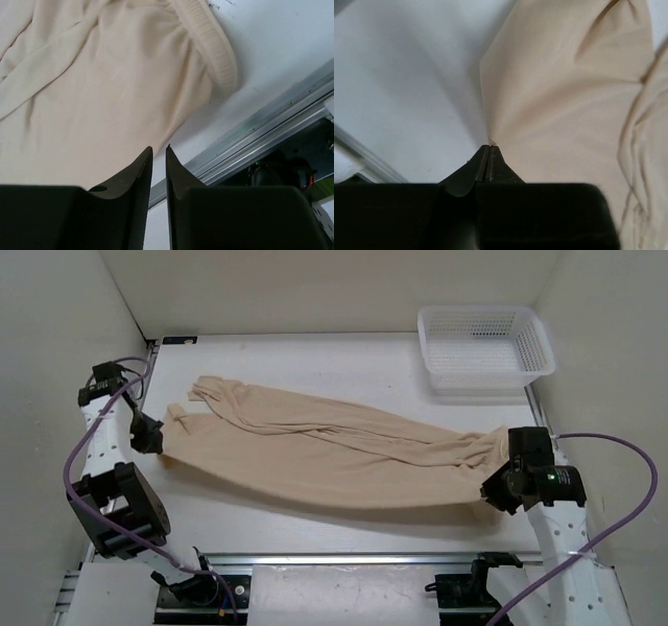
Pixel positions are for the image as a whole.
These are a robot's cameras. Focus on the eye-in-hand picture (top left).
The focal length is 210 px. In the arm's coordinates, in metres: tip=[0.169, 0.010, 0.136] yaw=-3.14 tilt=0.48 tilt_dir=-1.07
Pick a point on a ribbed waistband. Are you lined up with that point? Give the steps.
Ribbed waistband: pixel (219, 57)
Spot straight below the gripper: (183, 104)
Error right in the image ≈ 0.034 m
Error up in the image ≈ 0.050 m
Image right, in the arm's axes = (cos(yaw), sin(yaw)) = (cos(-3.14), sin(-3.14)) = (-1.000, -0.002)
Image up, in the arm's axes = (-sin(yaw), cos(yaw)) = (0.002, -1.000)
Move = error right * image right + error up * image up = 0.034 * (-1.000, -0.002) + 0.050 * (0.002, -1.000) = (-0.034, -0.050) m
Target = tip + move = (0.169, 0.010) + (-0.034, -0.050) = (0.135, -0.040) m
Distance to move = sqrt((-0.034)^2 + (-0.050)^2) = 0.060 m
Lined up (within 0.02 m)? 0.060 >= 0.02, so no
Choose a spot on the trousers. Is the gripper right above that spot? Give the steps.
Trousers: pixel (94, 94)
Spot straight below the gripper: (183, 104)
Error right in the image ≈ -0.132 m
Error up in the image ≈ -0.006 m, after correcting for the viewing angle (in raw pixels, the point is above the landing spot)
Image right, in the arm's axes = (cos(yaw), sin(yaw)) = (cos(-3.14), sin(-3.14)) = (-1.000, -0.002)
Image up, in the arm's axes = (-sin(yaw), cos(yaw)) = (0.002, -1.000)
Move = error right * image right + error up * image up = -0.132 * (-1.000, -0.002) + (-0.006) * (0.002, -1.000) = (0.132, 0.006) m
Target = tip + move = (0.169, 0.010) + (0.132, 0.006) = (0.301, 0.016) m
Distance to move = sqrt(0.132^2 + 0.006^2) = 0.132 m
Lined up (within 0.02 m)? 0.132 >= 0.02, so no
